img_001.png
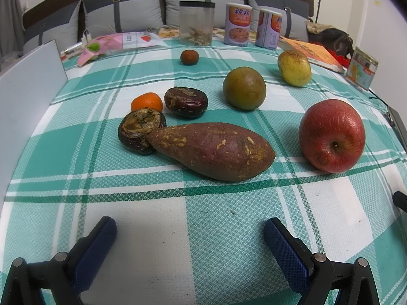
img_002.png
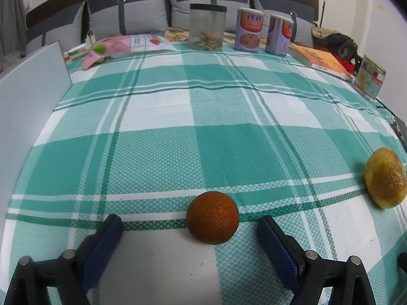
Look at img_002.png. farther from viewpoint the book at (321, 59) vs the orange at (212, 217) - the book
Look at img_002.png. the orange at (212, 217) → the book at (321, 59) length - 23.0 inches
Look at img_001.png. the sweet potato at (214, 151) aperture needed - 1.4 inches
